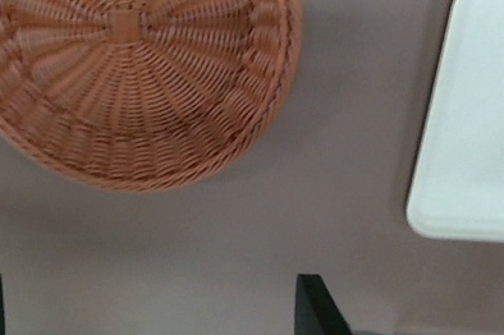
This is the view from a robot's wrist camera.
Is the basket at <122, 13> less than 30 in from the gripper's fingertips? True or false?

True

